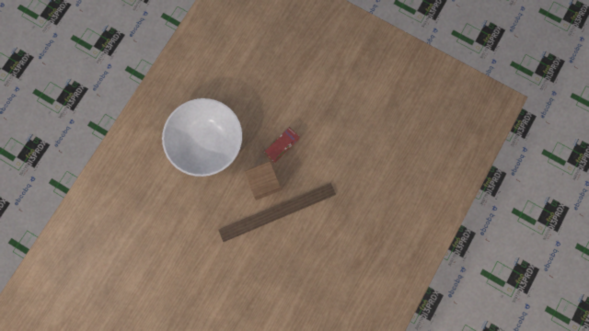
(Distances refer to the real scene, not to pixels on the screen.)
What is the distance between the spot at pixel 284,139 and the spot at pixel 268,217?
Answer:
13.8 cm
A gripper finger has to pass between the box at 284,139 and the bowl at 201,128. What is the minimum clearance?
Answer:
4.3 cm
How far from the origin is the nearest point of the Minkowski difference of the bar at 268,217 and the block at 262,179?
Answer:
2.1 cm
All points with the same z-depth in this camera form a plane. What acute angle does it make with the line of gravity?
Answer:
80°
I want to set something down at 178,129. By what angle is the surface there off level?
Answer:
53°
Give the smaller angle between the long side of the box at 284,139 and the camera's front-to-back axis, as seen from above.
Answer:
46°
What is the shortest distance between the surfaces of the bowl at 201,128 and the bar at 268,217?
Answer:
9.2 cm
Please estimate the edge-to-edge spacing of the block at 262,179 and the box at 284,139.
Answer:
0.5 cm
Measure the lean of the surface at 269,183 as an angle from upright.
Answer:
90°
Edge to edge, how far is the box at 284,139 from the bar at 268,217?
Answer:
7.0 cm
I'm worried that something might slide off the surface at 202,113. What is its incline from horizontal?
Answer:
51°
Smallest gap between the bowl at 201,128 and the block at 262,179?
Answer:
2.5 cm
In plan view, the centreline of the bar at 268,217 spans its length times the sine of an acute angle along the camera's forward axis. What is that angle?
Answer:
23°
